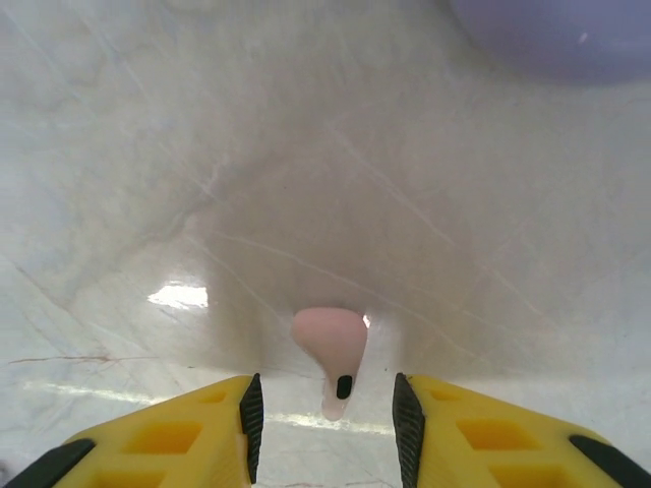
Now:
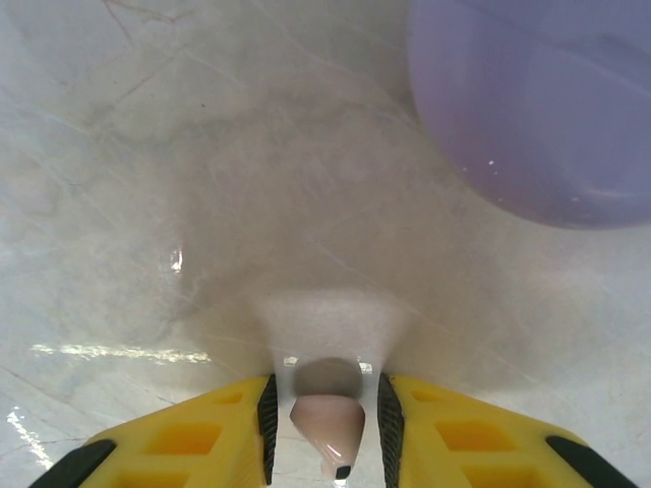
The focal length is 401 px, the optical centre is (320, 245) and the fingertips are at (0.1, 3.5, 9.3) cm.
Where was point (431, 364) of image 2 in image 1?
[437, 285]
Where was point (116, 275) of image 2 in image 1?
[139, 156]
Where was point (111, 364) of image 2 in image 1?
[118, 262]
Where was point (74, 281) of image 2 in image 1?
[100, 160]
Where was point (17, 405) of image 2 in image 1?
[16, 308]
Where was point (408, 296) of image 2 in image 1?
[418, 199]
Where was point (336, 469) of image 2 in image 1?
[336, 380]
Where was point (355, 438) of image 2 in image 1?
[357, 354]
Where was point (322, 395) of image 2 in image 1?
[325, 309]
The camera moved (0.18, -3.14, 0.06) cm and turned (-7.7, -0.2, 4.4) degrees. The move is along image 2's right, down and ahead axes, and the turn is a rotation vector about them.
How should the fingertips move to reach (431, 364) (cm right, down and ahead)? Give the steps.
Match in image 1: (437, 285)
Lens distortion: small
Without the rotation = (437, 285) rotated by (7.7, 0.2, -4.4) degrees = (439, 222)
Disparity in y = 222 - 364 = -142 px
Pixels from centre = 222 - 245 = -23 px
Depth = (focal length * move down - pixels from centre * move ahead) / disparity = (401 * (-3.14) - (-23) * 0.06) / (-142) = (-1259.14 - (-1.38)) / (-142) = -1257.76 / (-142) = 8.9 cm
Right of the camera = (x - centre x) * depth / focal length = (431 - 320) * 8.9 / 401 = 2.5 cm
Down from the camera = (y - centre y) * depth / focal length = (364 - 245) * 8.9 / 401 = 2.6 cm
Offset = (right, down, depth) - fingertips = (2.5, 2.6, 8.9) - (0.1, 3.5, 9.3) = (2.4, -0.9, -0.4) cm
Would closing now pinch that exact spot? maybe
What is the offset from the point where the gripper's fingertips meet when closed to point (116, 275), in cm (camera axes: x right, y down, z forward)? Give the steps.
Match in image 1: (139, 156)
Lens distortion: small
Without the rotation = (139, 156) rotated by (7.7, 0.2, -4.4) degrees = (125, 113)
Disparity in y = 113 - 275 = -162 px
Pixels from centre = 113 - 245 = -132 px
Depth = (focal length * move down - pixels from centre * move ahead) / disparity = (401 * (-3.14) - (-132) * 0.06) / (-162) = (-1259.14 - (-7.92)) / (-162) = -1251.22 / (-162) = 7.7 cm
Right of the camera = (x - centre x) * depth / focal length = (116 - 320) * 7.7 / 401 = -3.9 cm
Down from the camera = (y - centre y) * depth / focal length = (275 - 245) * 7.7 / 401 = 0.6 cm
Offset = (right, down, depth) - fingertips = (-3.9, 0.6, 7.7) - (0.1, 3.5, 9.3) = (-4.0, -2.9, -1.6) cm
Would closing now pinch that exact spot? no
